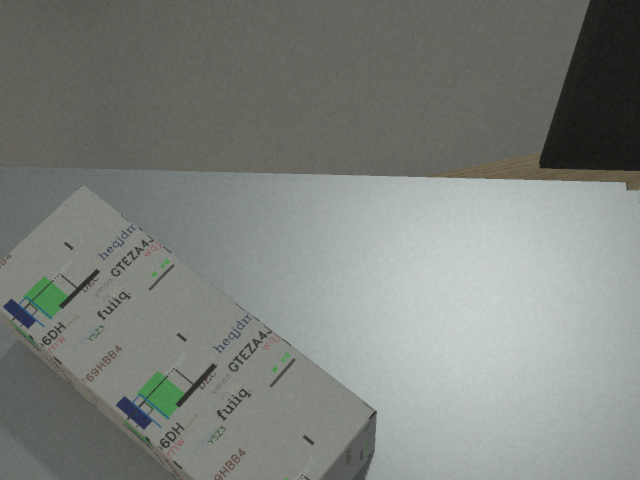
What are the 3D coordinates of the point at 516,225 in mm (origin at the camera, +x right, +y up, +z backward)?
(119, 9, -565)

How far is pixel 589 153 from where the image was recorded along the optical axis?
2.764 ft

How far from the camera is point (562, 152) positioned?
2.767 feet

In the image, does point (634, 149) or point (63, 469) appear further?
point (634, 149)

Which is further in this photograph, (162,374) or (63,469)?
(63,469)

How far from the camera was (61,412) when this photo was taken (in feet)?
1.711

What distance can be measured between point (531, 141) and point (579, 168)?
1205 millimetres

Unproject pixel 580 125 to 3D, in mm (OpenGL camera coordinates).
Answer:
(225, 99, -805)

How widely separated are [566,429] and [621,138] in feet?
1.279

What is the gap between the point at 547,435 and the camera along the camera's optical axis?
505 millimetres

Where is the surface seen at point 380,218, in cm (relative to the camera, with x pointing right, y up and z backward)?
(3.7, 1.3, -57.1)

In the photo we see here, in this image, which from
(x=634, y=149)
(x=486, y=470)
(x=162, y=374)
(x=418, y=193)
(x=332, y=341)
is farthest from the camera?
(x=634, y=149)

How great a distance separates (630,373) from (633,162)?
380 mm

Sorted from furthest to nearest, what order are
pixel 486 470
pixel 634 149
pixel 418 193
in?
pixel 634 149, pixel 418 193, pixel 486 470

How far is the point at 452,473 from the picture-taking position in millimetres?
497

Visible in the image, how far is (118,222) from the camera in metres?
0.492

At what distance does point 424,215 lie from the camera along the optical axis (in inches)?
22.48

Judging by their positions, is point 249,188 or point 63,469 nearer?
point 63,469

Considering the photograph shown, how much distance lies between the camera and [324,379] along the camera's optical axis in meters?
0.447

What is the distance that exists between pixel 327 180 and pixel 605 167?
0.374 meters

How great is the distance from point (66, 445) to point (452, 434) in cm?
21.2

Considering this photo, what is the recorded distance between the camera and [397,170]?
202.0cm

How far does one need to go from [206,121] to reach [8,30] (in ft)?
1.867
